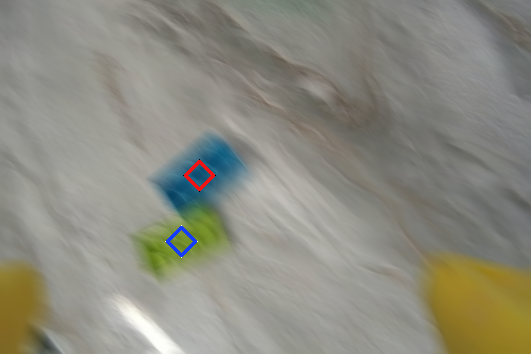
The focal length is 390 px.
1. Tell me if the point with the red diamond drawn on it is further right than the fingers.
Nope
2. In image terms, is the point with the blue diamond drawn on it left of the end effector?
Yep
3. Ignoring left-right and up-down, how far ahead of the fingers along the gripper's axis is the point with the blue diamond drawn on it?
16.8 centimeters
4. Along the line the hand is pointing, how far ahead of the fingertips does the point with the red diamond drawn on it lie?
19.6 centimeters
